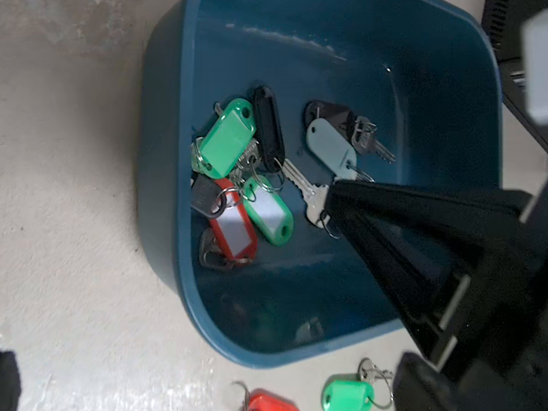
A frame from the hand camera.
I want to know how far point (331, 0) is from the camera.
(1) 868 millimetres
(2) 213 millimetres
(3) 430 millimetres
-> 2
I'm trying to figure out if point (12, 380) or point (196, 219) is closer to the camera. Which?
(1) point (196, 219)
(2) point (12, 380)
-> 2
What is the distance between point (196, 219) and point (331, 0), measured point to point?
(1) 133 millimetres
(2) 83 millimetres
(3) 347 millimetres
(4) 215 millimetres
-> 1
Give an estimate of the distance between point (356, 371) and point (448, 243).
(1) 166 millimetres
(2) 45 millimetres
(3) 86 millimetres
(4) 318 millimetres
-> 1
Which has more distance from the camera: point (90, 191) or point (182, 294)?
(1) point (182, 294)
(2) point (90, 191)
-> 2
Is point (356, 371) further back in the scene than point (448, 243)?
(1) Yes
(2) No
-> 1
